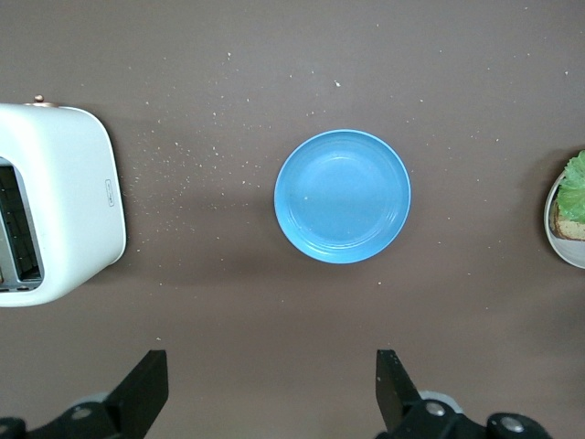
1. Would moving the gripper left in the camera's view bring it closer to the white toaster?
yes
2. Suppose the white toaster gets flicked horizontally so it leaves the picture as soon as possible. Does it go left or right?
left
